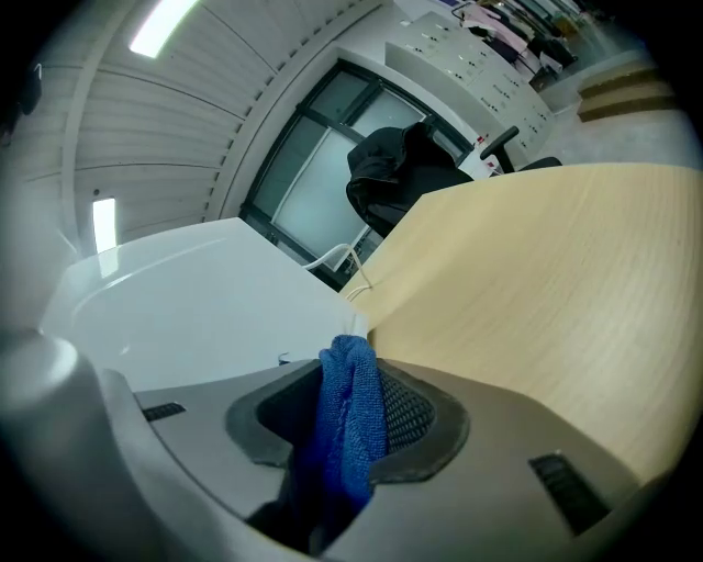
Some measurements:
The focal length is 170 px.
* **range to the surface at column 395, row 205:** 0.68 meters.
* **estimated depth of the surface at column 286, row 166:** 2.30 meters.
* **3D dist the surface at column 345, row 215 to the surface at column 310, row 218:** 0.57 meters.
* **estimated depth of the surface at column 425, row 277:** 0.22 meters.
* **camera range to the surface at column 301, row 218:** 2.55 meters.
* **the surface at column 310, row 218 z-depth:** 2.53 meters.
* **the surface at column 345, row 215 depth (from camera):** 2.44 meters.
